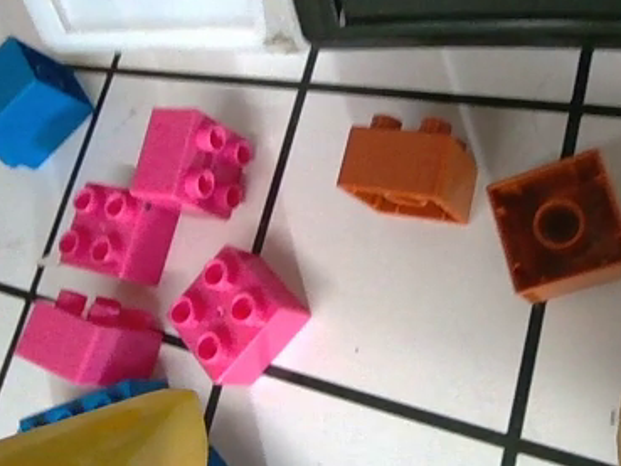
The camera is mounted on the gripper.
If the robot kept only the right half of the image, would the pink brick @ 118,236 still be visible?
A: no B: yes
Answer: A
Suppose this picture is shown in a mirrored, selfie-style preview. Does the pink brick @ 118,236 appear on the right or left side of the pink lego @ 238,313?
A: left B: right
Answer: B
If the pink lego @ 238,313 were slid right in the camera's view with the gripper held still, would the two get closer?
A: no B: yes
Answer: B
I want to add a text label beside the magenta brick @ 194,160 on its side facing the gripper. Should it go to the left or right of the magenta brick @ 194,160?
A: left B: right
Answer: B
